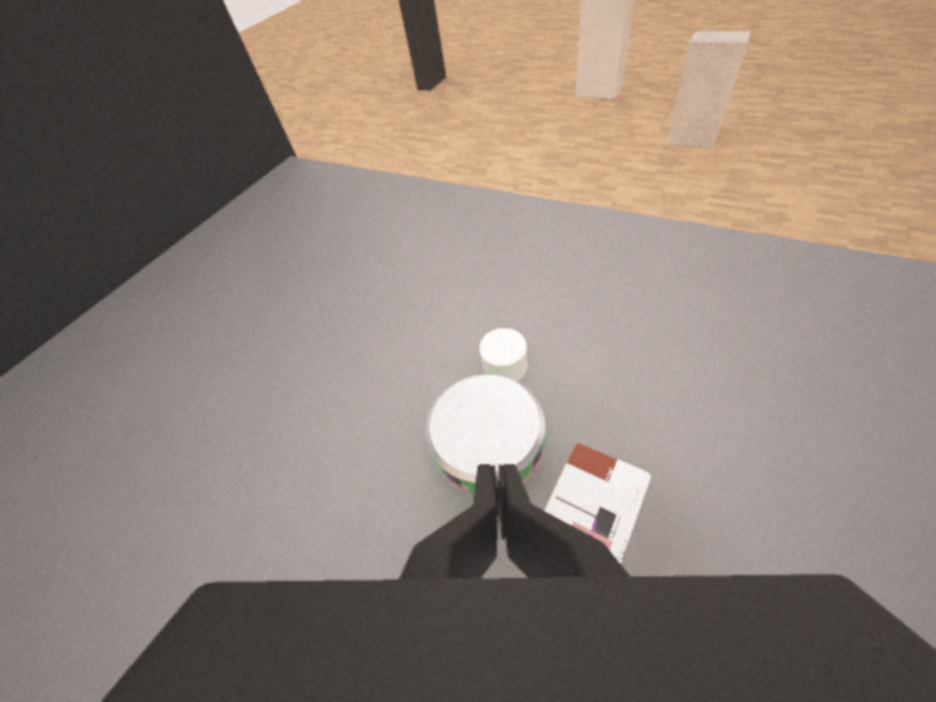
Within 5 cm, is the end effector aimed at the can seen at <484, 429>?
Yes.

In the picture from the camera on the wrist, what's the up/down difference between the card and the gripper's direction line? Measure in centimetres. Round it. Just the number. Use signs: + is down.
7

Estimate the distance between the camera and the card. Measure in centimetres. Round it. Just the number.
29

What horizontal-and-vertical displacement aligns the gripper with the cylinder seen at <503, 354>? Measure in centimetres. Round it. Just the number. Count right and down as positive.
[2, -1]

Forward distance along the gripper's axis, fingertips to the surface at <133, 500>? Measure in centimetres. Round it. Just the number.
16

